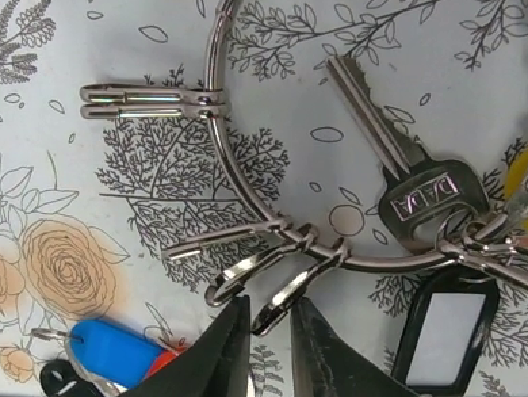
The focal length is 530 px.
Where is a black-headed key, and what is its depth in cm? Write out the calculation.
Position in the image: (427, 187)
Edges: (347, 57), (440, 216)
Apparent size = sqrt((440 - 347)^2 + (216 - 57)^2) = 184 px
Physical size ≈ 4.3 cm
Distance from the camera = focal length * physical size / apparent size = 530 * 4.3 / 184 = 12.4 cm
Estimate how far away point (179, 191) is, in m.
0.151
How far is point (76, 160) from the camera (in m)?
0.159
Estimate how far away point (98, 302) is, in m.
0.179
